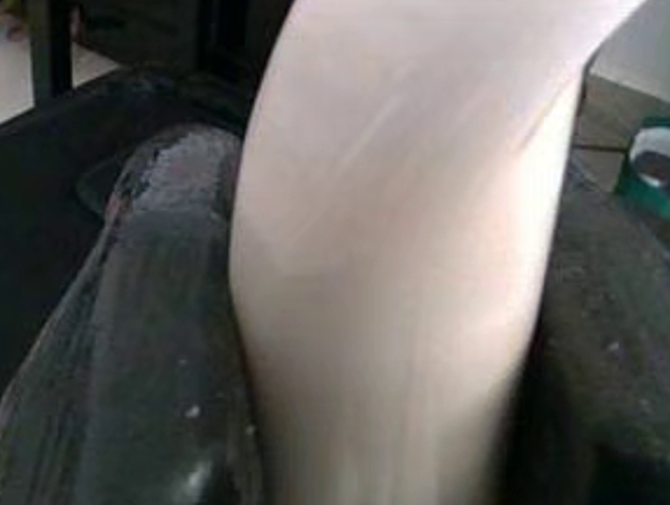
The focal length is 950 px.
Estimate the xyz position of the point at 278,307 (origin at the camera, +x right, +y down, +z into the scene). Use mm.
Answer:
(-4, 3, 63)

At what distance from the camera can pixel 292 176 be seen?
2.37 inches

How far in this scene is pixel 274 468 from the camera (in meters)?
0.07

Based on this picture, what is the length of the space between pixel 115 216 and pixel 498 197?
0.102 ft

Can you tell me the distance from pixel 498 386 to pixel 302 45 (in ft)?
0.09

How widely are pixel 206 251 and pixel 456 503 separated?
0.03 metres

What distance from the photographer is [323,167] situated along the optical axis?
0.06 meters

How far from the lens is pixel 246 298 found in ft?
0.21

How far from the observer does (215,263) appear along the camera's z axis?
6.8cm

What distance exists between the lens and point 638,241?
0.07 metres

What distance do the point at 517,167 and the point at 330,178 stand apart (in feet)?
0.04

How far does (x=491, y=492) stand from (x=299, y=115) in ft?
0.11

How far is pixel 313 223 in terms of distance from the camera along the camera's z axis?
6.0 centimetres

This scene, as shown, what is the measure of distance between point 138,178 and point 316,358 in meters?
0.03

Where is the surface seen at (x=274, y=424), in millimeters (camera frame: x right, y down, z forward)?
(-4, 12, 66)

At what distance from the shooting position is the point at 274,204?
0.203ft

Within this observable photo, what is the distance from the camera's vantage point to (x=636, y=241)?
0.07 meters

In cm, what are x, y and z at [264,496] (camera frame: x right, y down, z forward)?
(-0.5, 1.7, 7.0)
